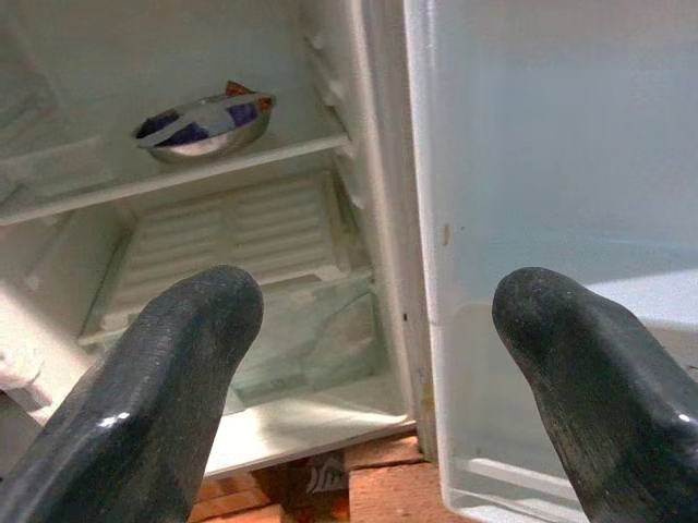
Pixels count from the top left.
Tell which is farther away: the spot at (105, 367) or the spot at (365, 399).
the spot at (365, 399)
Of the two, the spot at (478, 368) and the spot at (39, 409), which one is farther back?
the spot at (39, 409)
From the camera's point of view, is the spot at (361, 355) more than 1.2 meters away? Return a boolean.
false
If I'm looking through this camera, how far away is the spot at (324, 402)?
~0.685 meters
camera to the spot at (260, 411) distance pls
~0.689 meters
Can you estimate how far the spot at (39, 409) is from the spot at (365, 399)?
~0.417 meters
